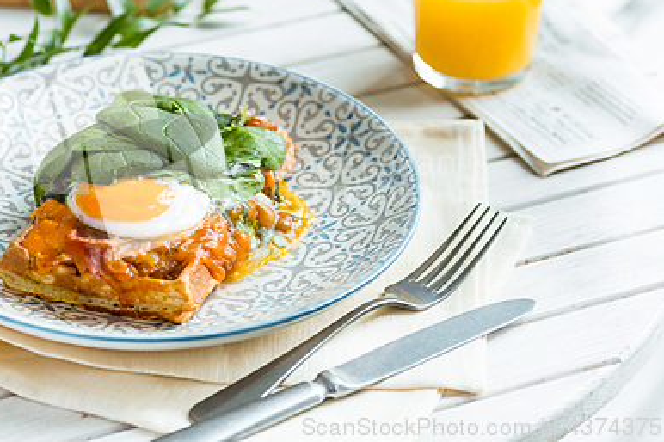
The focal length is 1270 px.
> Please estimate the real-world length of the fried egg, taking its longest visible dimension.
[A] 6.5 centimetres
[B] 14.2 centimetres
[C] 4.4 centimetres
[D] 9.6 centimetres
A
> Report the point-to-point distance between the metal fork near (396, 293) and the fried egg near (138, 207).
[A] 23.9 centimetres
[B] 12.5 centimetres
B
